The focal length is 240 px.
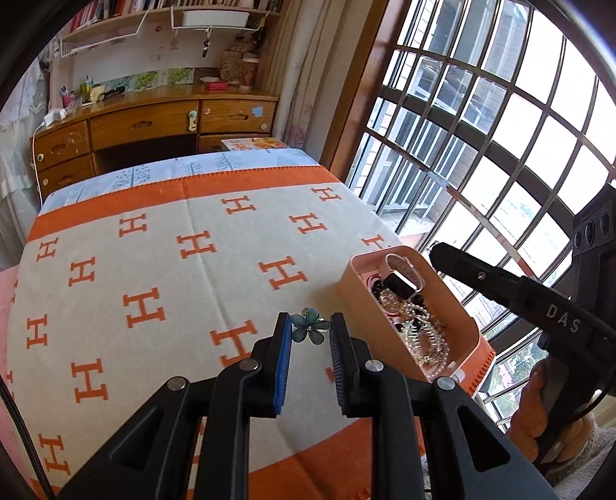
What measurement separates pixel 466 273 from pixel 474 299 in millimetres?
639

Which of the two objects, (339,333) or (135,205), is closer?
(339,333)

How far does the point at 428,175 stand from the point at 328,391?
69.3 cm

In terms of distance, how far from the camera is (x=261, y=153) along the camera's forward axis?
523mm

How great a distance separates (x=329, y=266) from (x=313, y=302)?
0.212 ft

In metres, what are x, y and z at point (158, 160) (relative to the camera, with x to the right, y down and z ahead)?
(-0.652, -0.443, 0.824)

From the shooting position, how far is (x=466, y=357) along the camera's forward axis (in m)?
0.204

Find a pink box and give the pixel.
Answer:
(360, 277)

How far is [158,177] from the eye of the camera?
1.219 ft

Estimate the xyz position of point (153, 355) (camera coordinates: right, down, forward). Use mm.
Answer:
(-147, 91, 179)

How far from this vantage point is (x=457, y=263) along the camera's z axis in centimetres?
12.3

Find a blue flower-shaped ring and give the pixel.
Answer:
(310, 326)

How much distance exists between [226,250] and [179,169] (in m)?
0.255

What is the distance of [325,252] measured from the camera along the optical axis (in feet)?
1.094

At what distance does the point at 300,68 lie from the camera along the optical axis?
76.1 centimetres

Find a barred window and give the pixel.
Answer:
(481, 154)

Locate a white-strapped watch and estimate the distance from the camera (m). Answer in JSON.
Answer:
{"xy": [400, 279], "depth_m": 0.265}

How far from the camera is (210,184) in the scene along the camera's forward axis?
1.261 ft

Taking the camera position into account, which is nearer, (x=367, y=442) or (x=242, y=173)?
(x=367, y=442)

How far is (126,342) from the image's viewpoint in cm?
17.7

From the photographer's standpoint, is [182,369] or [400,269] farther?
[400,269]
